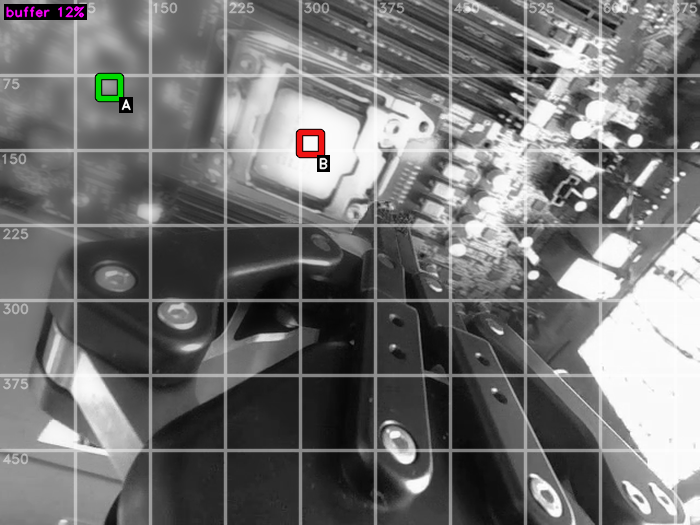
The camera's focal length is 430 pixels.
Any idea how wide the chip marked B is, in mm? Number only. 44
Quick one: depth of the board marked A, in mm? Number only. 196
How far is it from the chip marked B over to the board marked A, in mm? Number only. 95
